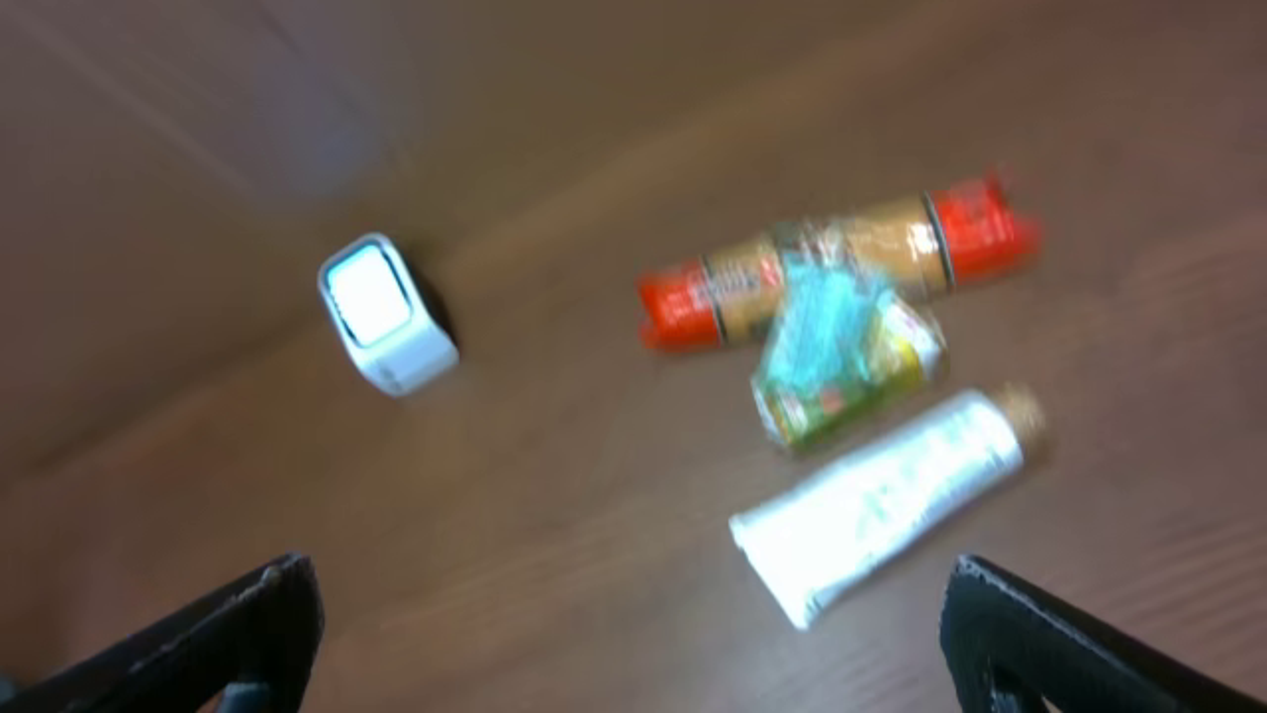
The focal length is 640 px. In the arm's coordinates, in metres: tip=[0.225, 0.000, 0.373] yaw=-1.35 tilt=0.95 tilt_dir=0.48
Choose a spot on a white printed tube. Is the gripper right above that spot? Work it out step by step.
White printed tube: pixel (834, 527)
Spot straight below the gripper: (831, 666)
Error right in the image: about 0.014 m
Error up in the image: about 0.086 m
Image right, in the arm's axes = (cos(yaw), sin(yaw)) = (cos(-1.35), sin(-1.35)) = (0.219, -0.976)
Image up, in the arm's axes = (-sin(yaw), cos(yaw)) = (0.976, 0.219)
Move = error right * image right + error up * image up = 0.014 * (0.219, -0.976) + 0.086 * (0.976, 0.219) = (0.087, 0.005) m
Goal = tip + move = (0.225, 0.000) + (0.087, 0.005) = (0.312, 0.005) m
Distance to move = sqrt(0.087^2 + 0.005^2) = 0.087 m
Lined up (within 0.02 m)? 0.087 >= 0.02, so no
